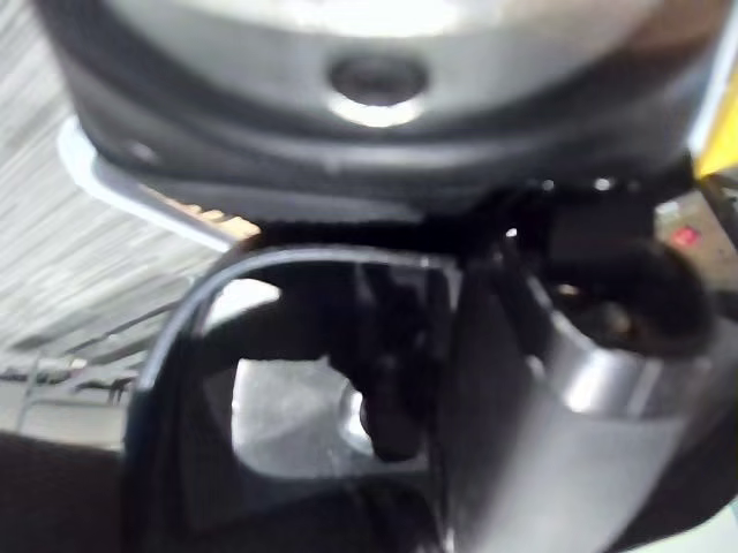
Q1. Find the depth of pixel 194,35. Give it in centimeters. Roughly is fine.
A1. 3 centimeters.

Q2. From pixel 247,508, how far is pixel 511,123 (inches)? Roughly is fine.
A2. 5 inches.

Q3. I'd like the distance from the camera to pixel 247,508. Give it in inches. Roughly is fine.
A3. 4 inches.

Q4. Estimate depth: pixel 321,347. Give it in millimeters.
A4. 95 millimeters.

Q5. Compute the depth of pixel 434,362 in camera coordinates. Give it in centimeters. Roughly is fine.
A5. 10 centimeters.

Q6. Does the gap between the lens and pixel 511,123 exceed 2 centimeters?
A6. Yes.

